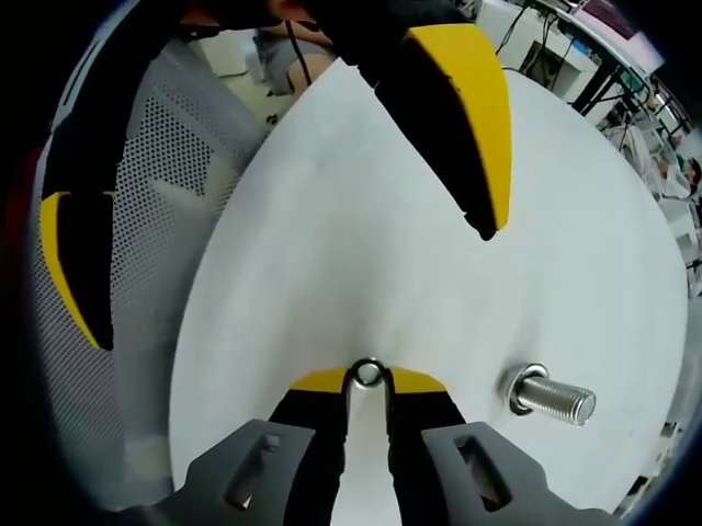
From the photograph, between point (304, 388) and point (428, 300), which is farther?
point (428, 300)

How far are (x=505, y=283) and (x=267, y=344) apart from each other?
15.5cm

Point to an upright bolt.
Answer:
[548, 398]

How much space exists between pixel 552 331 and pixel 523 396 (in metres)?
0.060

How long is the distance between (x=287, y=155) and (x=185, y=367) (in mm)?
176

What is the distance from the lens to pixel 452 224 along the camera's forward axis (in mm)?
140

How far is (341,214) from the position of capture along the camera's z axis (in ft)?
0.469

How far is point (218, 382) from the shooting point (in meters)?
0.122

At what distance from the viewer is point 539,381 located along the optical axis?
92 mm

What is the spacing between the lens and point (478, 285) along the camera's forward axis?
131mm

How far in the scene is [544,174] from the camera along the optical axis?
14.9 centimetres

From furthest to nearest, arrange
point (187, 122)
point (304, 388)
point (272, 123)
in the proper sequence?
1. point (272, 123)
2. point (187, 122)
3. point (304, 388)

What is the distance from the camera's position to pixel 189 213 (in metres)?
0.142

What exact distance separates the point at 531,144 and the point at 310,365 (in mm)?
268

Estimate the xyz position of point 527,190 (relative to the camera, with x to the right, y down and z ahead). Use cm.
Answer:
(13.7, -6.4, 14.6)

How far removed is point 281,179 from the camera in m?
0.150

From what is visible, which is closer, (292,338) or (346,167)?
(292,338)

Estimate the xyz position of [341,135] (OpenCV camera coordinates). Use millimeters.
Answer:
(-13, -102, 158)
